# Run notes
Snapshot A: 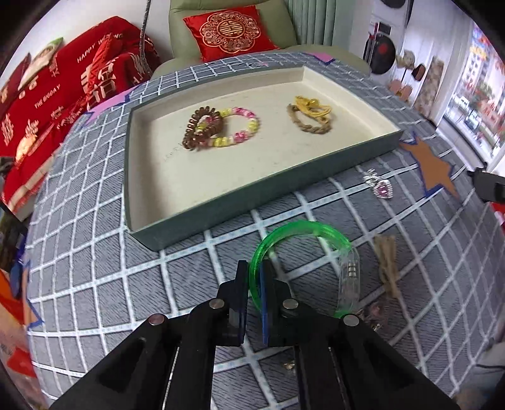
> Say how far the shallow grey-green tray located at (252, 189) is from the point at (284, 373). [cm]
Roughly 12.3 centimetres
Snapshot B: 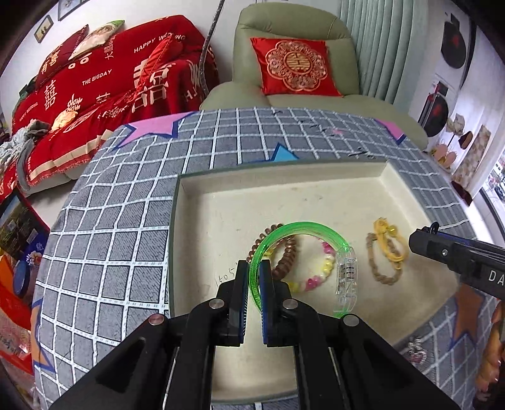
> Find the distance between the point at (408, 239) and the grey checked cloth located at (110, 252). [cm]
Roughly 35.3 centimetres
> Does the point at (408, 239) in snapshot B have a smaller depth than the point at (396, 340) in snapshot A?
No
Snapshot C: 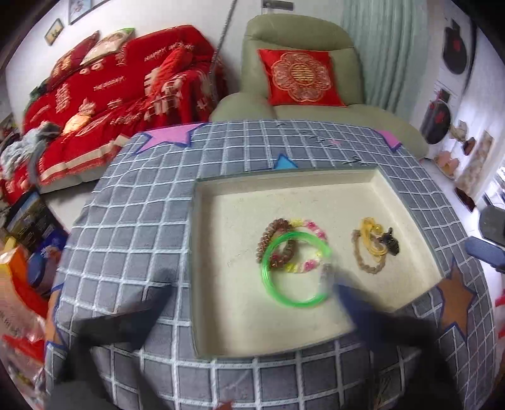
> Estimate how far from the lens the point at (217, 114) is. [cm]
Roughly 62.9 centimetres
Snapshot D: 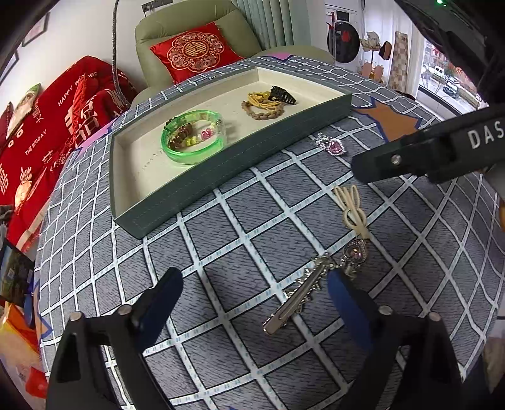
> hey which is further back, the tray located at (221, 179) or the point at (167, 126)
The point at (167, 126)
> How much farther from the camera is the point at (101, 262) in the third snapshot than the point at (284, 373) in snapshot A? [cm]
11.5 centimetres
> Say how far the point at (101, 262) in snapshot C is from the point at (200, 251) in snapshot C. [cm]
Roughly 16.1 centimetres
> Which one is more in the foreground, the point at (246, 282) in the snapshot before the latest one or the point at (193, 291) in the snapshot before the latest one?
The point at (193, 291) in the snapshot before the latest one
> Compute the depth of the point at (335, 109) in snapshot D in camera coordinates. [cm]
Roughly 18.7 centimetres
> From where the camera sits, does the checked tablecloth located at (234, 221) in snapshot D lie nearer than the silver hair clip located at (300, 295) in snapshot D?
No
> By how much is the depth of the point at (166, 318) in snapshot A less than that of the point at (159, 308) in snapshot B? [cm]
8.0 centimetres
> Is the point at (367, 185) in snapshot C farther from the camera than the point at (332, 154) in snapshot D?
Yes
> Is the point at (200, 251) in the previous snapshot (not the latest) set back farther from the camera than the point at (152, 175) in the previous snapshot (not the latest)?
No
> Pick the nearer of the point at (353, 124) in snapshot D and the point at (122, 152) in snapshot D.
The point at (353, 124) in snapshot D
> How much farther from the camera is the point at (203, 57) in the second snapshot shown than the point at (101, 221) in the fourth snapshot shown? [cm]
36.6 centimetres
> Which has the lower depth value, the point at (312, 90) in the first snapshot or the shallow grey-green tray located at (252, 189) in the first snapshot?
The shallow grey-green tray located at (252, 189) in the first snapshot
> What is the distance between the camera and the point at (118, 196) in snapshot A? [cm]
Roughly 16.5 centimetres
